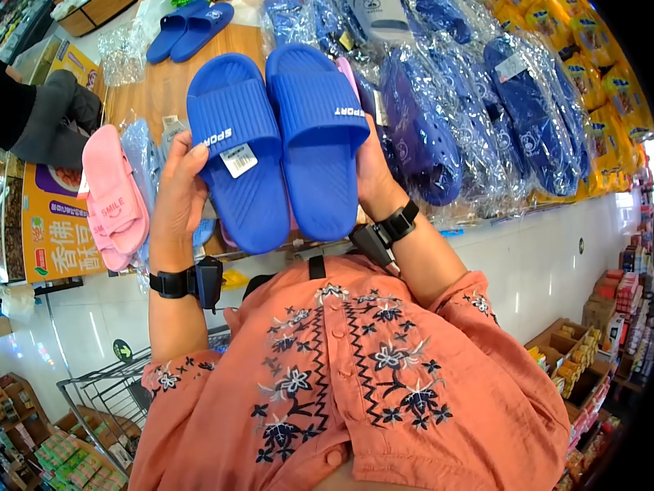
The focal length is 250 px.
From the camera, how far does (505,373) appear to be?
0.492ft

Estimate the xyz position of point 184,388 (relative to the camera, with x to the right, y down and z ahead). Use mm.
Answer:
(-159, 171, 225)

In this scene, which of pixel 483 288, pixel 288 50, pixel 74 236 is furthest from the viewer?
pixel 74 236

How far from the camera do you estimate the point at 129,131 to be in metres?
0.363

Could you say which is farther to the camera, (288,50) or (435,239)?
(435,239)

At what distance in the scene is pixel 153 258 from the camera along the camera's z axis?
0.261 m

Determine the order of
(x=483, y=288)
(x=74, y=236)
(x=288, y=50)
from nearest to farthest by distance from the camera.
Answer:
(x=288, y=50) → (x=483, y=288) → (x=74, y=236)

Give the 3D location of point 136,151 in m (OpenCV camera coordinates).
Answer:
(-0.369, -0.191, 0.367)

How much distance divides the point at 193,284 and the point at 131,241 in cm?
21.3

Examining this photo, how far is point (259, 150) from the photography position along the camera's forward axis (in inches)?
11.72

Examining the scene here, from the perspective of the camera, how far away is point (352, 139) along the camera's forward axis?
31.2cm

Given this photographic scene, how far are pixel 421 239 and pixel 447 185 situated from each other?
95mm

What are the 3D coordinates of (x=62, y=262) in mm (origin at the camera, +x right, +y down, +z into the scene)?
(-1299, 93, 720)

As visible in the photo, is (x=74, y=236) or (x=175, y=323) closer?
(x=175, y=323)

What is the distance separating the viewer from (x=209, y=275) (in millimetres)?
291

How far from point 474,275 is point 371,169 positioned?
21.4cm

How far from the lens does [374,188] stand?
0.341 m

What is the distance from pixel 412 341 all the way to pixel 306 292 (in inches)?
6.60

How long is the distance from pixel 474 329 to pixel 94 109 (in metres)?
1.656

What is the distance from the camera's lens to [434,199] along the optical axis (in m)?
0.376

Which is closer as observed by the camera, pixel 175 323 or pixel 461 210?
pixel 175 323

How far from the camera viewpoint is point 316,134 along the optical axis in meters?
0.302

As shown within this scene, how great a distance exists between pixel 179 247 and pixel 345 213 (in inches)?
8.75
